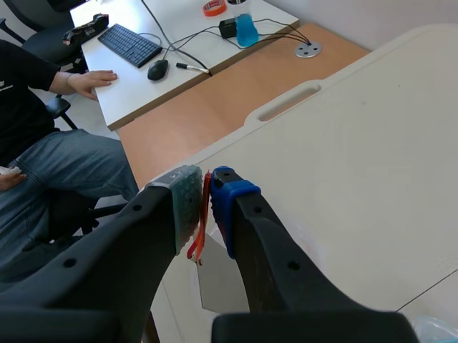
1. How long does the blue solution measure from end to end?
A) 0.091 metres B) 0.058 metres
A)
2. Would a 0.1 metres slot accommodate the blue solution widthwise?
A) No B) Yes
B)
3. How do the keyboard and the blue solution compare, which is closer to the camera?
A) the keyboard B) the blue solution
B)
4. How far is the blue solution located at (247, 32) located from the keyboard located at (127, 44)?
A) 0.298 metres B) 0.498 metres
B)
